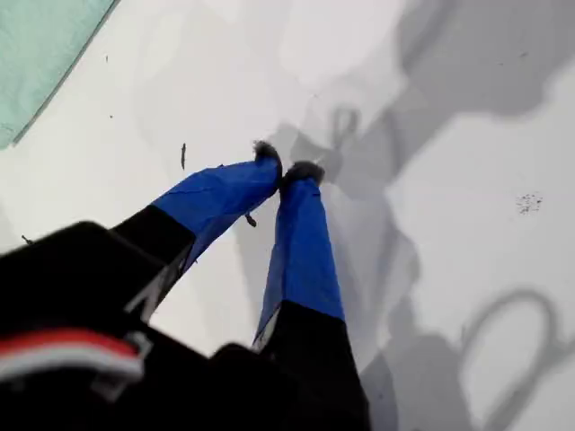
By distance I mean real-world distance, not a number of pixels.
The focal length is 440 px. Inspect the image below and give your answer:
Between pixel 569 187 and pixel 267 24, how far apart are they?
0.115m

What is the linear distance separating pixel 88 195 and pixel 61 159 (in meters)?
0.028

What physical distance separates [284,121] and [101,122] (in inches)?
4.13

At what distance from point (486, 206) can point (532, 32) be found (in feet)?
0.170

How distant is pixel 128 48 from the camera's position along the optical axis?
0.663 ft

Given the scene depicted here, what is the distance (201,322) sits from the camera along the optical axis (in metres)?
0.210

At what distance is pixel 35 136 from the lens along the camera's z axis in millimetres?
250

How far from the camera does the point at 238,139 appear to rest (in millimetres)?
179

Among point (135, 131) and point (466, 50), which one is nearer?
point (466, 50)

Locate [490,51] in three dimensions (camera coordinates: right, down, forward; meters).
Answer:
(0.061, -0.049, 0.133)

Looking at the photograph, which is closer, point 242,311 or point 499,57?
point 499,57

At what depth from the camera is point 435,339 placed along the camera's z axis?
15.5cm

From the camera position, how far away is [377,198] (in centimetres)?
15.6

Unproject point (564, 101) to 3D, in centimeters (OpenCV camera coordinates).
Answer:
(7.9, -3.2, 12.6)

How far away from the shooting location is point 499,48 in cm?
13.1

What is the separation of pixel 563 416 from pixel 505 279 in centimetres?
4.6

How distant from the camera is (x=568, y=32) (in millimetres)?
123

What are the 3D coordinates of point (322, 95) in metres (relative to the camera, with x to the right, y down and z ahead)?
(0.014, -0.043, 0.159)

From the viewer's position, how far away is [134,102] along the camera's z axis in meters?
0.206

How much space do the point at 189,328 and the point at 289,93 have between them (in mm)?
122
